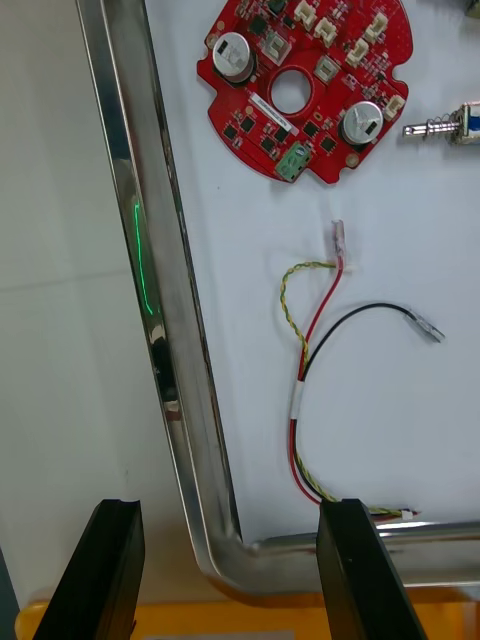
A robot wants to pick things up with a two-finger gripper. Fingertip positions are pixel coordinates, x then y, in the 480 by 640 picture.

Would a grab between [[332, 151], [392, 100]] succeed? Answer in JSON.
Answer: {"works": true}

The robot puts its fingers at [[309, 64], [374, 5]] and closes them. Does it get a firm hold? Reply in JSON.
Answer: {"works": false, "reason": "misses"}

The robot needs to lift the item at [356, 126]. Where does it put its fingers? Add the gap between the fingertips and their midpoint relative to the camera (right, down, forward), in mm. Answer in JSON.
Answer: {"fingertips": [[335, 88], [386, 160]], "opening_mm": 39, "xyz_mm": [58, -86, 174]}

